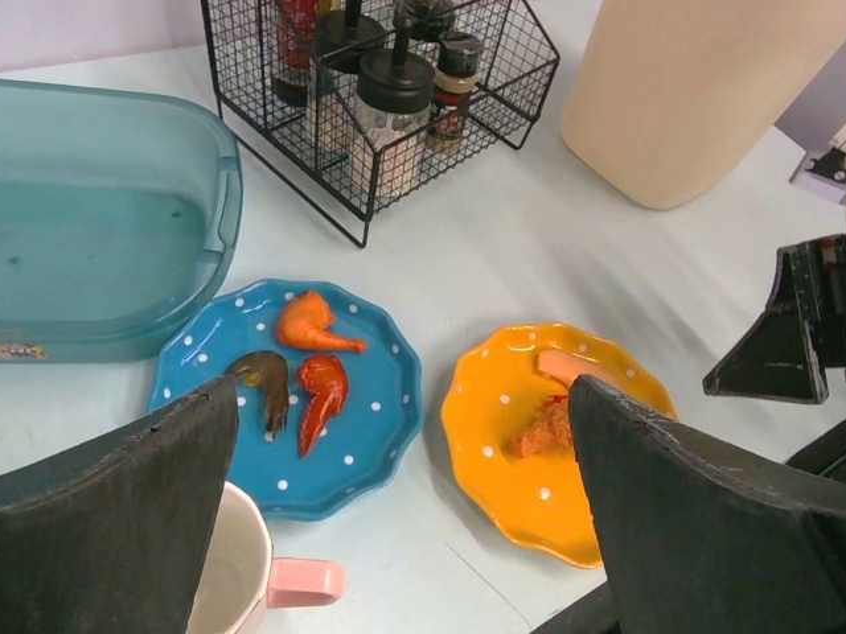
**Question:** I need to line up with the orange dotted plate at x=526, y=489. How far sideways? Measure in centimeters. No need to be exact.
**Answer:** right: 9

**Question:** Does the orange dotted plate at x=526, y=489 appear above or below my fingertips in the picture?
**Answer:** below

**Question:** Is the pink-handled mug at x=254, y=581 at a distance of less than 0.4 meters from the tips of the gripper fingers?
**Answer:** yes

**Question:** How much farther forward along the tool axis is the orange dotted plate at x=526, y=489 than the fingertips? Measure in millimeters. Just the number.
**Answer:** 90

